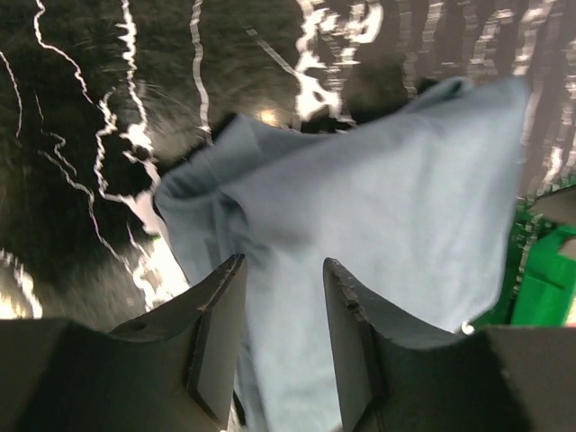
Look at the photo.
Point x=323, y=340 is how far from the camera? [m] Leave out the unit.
0.202
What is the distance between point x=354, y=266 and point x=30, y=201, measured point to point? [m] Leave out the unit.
0.153
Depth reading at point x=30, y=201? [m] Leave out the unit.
0.127
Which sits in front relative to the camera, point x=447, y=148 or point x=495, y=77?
point x=447, y=148
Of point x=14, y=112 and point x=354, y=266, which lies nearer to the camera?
point x=14, y=112
